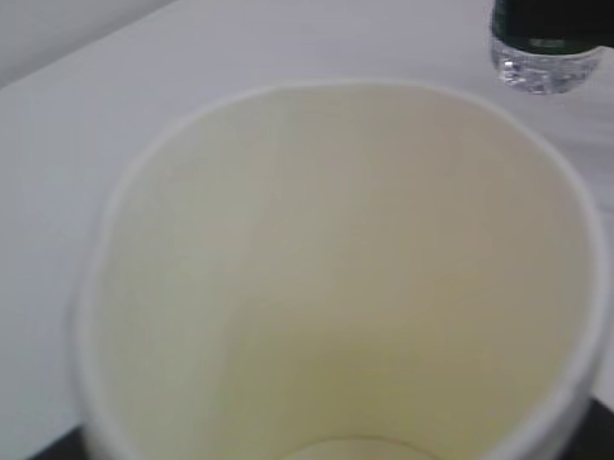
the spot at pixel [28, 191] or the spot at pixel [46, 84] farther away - The spot at pixel [46, 84].
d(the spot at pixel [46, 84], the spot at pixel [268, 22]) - 8.2 inches.
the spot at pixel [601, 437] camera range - 3.1 inches.
